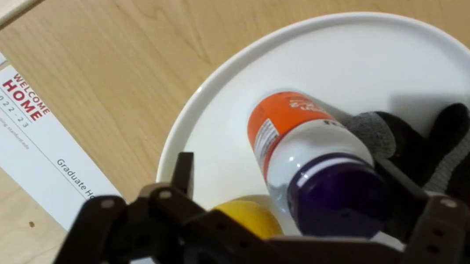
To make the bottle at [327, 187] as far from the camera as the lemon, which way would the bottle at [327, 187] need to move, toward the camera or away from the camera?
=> Away from the camera.
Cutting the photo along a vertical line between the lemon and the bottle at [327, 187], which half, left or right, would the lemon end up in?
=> Left.
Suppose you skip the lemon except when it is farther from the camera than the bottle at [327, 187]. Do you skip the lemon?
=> No.
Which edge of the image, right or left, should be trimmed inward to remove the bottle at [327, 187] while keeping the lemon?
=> Right.
